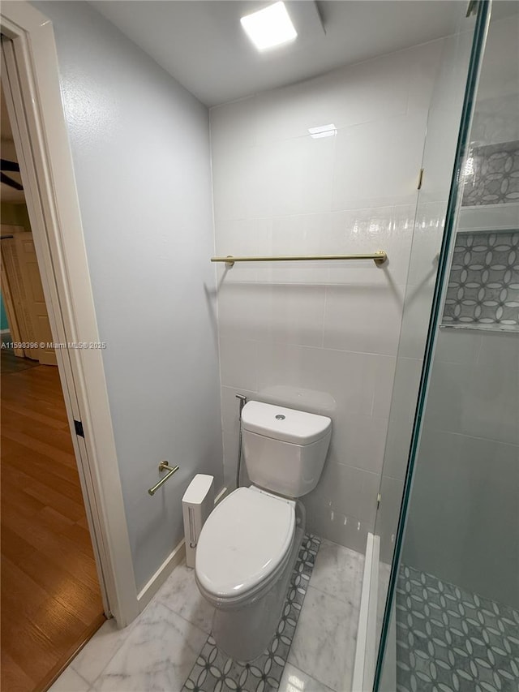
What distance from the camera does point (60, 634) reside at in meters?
1.16

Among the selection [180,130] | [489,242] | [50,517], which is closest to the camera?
[489,242]

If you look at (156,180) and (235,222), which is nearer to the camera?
(156,180)

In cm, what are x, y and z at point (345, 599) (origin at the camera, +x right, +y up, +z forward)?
(40, -119, 129)

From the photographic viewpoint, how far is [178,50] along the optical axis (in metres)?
0.99

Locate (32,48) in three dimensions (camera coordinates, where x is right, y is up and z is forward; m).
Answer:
(-0.57, 0.75, 0.69)

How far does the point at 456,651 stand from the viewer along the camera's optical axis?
1.01 meters

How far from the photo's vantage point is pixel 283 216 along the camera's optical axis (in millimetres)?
1297

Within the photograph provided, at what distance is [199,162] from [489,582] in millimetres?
2296

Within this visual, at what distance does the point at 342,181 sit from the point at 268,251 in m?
0.43

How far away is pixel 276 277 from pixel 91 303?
2.68ft

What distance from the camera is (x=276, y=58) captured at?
101 centimetres

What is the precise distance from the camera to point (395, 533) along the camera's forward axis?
0.71m

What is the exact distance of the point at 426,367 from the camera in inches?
21.7

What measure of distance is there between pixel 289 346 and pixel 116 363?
2.62ft

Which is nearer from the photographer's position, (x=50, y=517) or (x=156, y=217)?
(x=156, y=217)

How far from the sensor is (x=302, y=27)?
0.88 m

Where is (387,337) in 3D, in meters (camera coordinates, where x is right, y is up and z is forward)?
(0.56, 0.04, 1.20)

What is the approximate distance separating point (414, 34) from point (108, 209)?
3.91ft

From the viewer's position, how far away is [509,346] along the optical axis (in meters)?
1.01

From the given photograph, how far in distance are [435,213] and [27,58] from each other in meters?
1.11

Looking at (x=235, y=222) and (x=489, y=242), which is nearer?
(x=489, y=242)

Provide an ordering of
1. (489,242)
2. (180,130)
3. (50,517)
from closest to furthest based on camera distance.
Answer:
(489,242) < (180,130) < (50,517)
